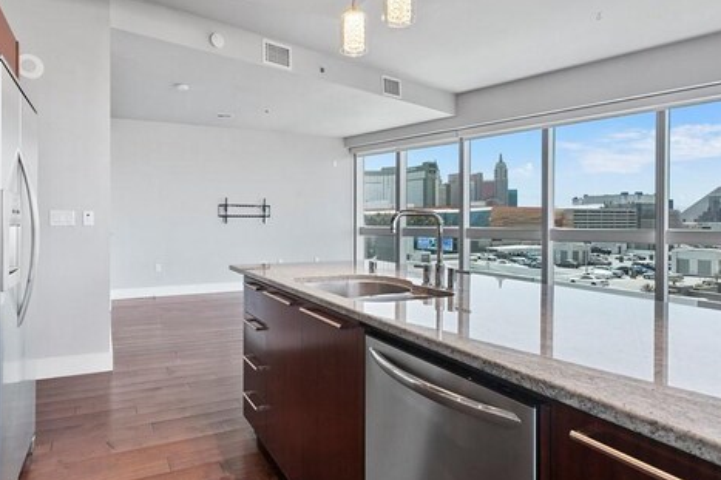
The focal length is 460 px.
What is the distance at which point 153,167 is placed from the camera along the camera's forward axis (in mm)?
6598

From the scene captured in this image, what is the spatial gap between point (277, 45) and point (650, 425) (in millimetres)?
4312

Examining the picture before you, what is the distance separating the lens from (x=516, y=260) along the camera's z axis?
599 cm

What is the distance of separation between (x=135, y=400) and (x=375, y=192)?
20.3 feet

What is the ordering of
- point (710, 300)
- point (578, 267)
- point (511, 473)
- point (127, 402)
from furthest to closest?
1. point (578, 267)
2. point (710, 300)
3. point (127, 402)
4. point (511, 473)

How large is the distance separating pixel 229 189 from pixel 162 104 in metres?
2.01

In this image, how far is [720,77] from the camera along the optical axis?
13.6ft

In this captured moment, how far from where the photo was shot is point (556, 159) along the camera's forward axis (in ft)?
18.2

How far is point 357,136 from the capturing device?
825 centimetres

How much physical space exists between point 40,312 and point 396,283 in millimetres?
2711

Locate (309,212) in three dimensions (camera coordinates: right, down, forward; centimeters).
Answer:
(-94, -51, 815)

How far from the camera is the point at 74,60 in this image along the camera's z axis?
3138 mm

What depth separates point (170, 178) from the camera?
675 cm

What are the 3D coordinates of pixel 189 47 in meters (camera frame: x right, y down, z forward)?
(-1.44, -1.62, 3.66)

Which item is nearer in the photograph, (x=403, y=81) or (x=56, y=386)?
(x=56, y=386)

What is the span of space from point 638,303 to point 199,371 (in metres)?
3.00

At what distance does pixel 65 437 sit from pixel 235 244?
16.7 feet

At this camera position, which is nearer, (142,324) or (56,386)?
(56,386)

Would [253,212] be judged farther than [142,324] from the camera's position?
Yes

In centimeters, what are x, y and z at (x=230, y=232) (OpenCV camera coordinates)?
(-215, -13, 734)

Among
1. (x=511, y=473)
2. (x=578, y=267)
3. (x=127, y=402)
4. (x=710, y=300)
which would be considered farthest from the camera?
(x=578, y=267)

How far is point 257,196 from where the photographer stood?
7.57 m

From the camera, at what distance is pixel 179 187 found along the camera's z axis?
22.4 ft
